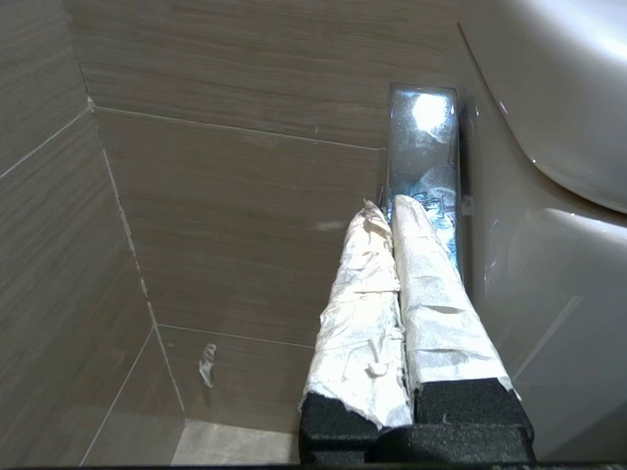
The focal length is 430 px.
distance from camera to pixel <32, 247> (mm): 427
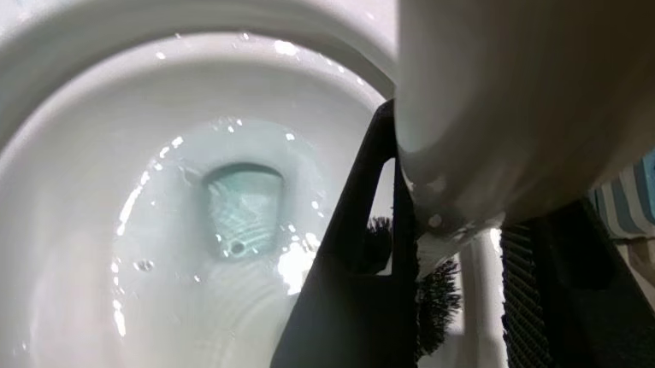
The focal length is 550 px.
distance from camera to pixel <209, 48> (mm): 352
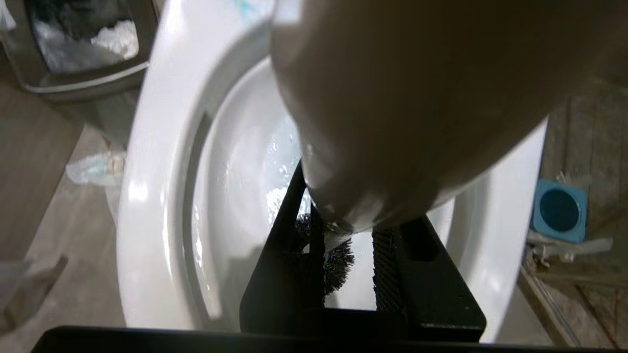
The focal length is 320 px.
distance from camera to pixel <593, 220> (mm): 741
